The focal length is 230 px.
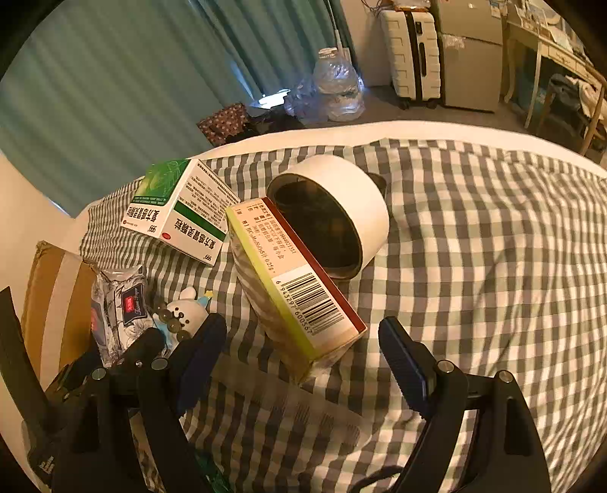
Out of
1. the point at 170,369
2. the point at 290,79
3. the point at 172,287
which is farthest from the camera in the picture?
the point at 290,79

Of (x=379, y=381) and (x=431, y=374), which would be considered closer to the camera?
(x=431, y=374)

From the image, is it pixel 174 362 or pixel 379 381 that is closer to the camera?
pixel 174 362

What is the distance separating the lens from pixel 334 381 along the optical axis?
0.148 meters

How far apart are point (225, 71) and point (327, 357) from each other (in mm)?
1589

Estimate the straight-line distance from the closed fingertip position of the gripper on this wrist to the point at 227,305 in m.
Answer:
0.099

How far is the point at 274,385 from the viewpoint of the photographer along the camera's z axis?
0.157m

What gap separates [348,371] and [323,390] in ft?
0.077

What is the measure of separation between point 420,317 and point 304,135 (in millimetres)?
230

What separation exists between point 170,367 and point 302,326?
68mm

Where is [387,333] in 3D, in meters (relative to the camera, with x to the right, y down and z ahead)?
(0.036, 0.038, 0.094)

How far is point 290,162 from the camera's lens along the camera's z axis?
0.243 meters

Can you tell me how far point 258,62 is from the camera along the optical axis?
110.8cm

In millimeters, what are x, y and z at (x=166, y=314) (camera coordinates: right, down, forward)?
(-127, 61, 178)

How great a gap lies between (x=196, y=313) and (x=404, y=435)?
0.201 meters

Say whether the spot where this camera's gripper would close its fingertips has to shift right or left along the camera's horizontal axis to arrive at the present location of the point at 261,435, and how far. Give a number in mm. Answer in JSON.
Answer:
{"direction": "left", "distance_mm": 37}

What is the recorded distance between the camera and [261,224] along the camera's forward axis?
14.8 centimetres

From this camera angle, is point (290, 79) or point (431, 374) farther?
point (290, 79)

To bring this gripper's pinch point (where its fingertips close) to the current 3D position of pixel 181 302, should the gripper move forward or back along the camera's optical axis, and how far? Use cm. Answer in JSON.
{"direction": "forward", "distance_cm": 6.5}

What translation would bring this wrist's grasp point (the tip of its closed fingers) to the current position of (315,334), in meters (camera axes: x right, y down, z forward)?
(0.004, 0.008, -0.017)

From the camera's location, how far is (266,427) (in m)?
0.141

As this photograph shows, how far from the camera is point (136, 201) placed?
19.1 cm

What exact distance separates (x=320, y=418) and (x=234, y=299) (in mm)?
124

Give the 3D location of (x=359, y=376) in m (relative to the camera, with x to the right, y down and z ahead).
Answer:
(0.038, 0.093, 0.145)

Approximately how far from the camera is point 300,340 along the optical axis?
0.110m

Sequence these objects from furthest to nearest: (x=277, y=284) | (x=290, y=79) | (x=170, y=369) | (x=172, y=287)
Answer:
(x=290, y=79) > (x=172, y=287) > (x=277, y=284) > (x=170, y=369)

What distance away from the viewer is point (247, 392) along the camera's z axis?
158 millimetres
